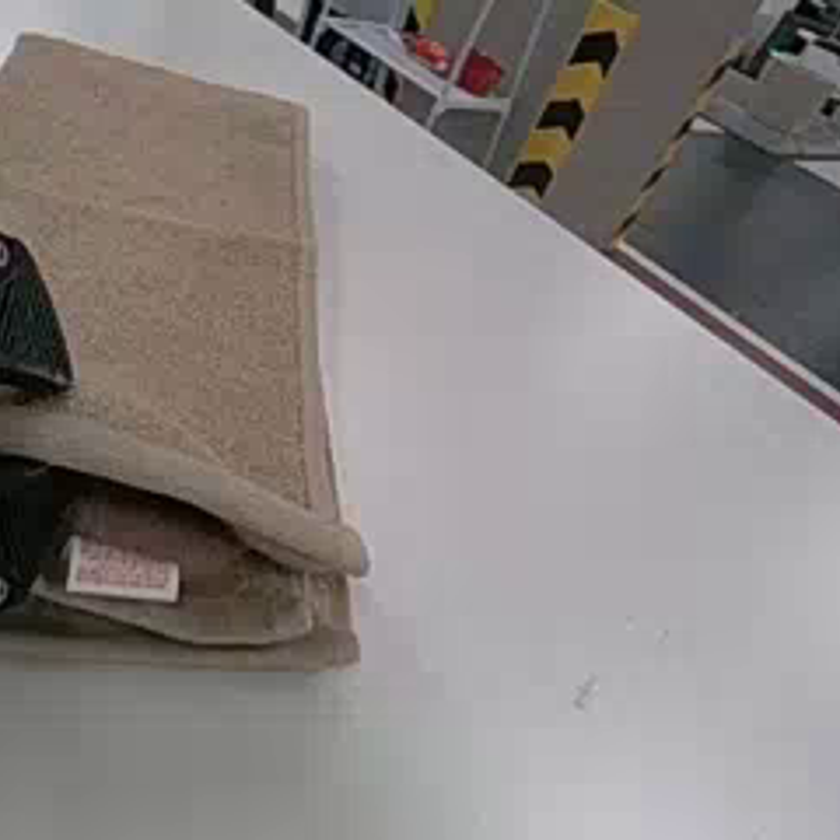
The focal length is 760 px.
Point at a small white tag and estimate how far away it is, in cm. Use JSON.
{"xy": [113, 572], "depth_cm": 20.1}
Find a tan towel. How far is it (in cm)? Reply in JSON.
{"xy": [120, 162], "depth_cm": 38.6}
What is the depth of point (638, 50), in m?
2.16
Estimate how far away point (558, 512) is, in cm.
30.8
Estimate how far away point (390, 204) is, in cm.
49.2
